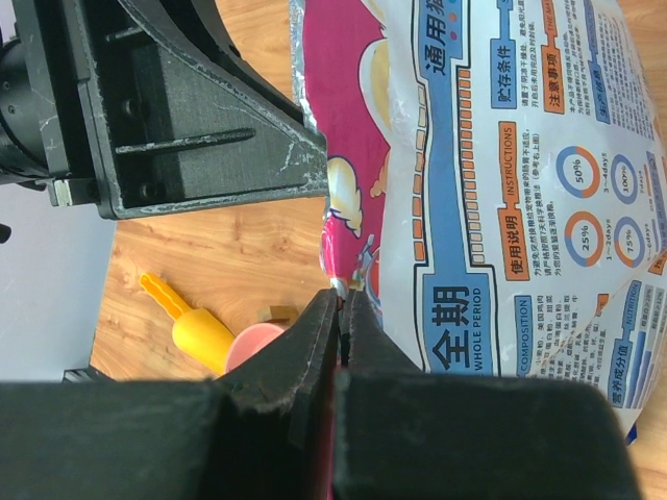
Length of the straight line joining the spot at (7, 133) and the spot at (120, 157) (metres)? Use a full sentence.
The spot at (120, 157) lies at a distance from the spot at (7, 133) of about 0.061 metres.
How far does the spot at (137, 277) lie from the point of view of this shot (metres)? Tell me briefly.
The depth at the spot at (137, 277) is 0.752 metres.
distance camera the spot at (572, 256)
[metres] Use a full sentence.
The spot at (572, 256) lies at roughly 0.184 metres from the camera.
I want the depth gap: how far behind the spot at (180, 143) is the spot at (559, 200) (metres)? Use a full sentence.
The spot at (559, 200) is more remote from the camera than the spot at (180, 143) by 0.026 metres.
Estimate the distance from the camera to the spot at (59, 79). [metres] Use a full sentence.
The camera is separated from the spot at (59, 79) by 0.156 metres.
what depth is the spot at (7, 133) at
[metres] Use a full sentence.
Along the camera's viewing axis, the spot at (7, 133) is 0.180 metres out.
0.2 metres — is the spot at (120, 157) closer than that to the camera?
yes
